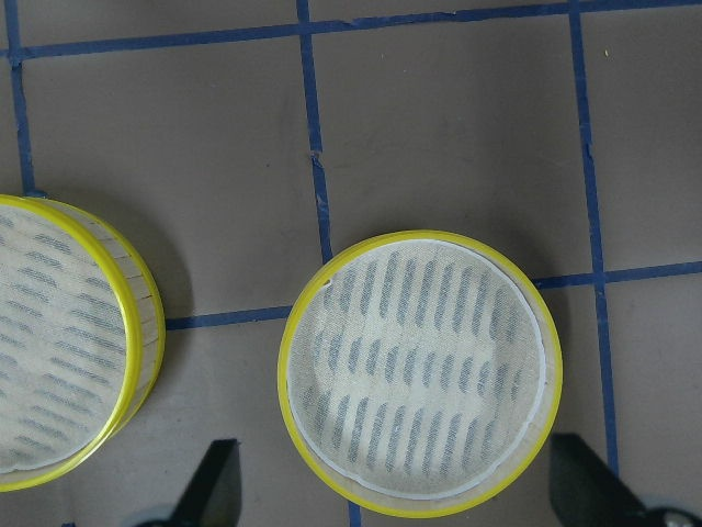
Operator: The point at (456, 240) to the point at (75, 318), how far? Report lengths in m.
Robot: 0.309m.
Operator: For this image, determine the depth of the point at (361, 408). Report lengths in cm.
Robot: 42.4cm.
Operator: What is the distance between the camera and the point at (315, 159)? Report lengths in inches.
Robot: 17.3in.
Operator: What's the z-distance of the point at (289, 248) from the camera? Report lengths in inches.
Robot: 17.3in.
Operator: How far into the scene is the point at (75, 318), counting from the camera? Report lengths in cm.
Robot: 40.8cm.
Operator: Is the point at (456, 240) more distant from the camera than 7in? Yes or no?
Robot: Yes.
